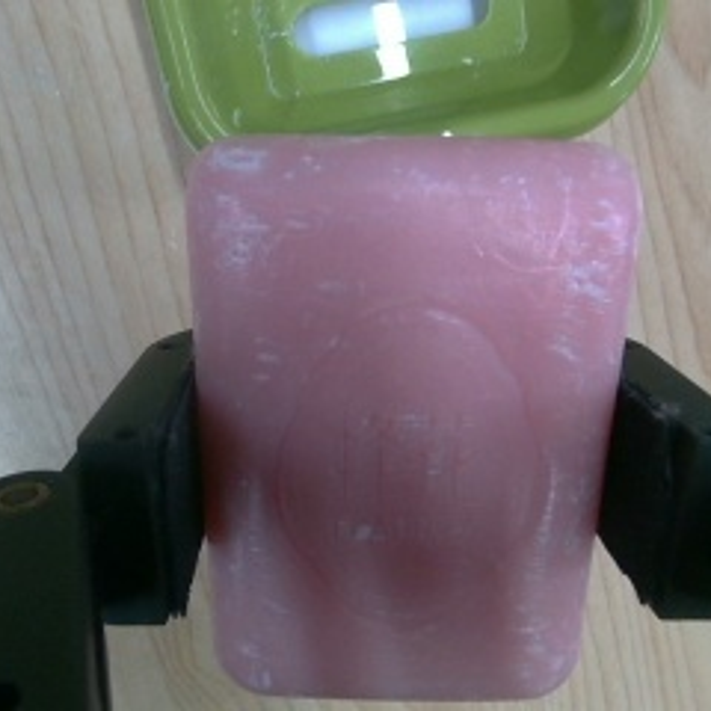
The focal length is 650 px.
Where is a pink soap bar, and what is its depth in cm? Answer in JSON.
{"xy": [410, 262], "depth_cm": 6.9}
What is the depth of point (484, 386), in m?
0.073
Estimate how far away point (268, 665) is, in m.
0.082
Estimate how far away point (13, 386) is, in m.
0.157
